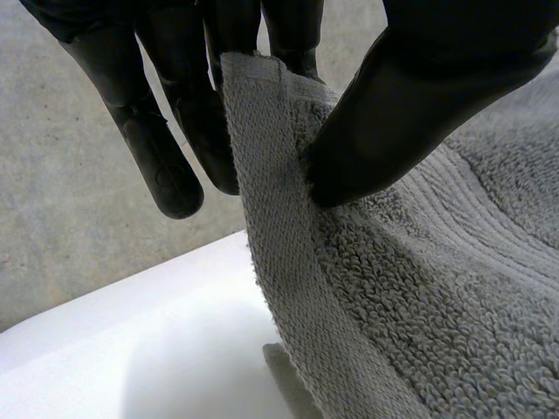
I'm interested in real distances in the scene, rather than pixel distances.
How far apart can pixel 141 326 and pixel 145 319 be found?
0.050ft

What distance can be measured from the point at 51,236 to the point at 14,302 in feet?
0.311

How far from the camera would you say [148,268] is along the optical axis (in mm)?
486

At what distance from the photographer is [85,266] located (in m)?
0.458

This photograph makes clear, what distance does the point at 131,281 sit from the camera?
1.500 ft

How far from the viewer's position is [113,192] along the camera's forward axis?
460 millimetres

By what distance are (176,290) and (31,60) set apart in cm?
32.9

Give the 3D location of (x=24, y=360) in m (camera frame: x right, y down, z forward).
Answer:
(-0.246, 0.142, 0.327)

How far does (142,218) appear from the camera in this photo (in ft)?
1.566

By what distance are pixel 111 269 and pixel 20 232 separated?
116 millimetres

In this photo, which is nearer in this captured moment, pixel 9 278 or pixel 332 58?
pixel 9 278

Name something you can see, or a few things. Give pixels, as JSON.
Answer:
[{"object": "towel", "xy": [418, 297]}]

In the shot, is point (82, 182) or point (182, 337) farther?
point (82, 182)

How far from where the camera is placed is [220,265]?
1.370 feet

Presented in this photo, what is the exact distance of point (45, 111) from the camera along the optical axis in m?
0.422

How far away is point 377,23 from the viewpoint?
1.883 feet

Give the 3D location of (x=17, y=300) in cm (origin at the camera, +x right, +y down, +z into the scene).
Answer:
(-33.6, 11.3, 43.4)
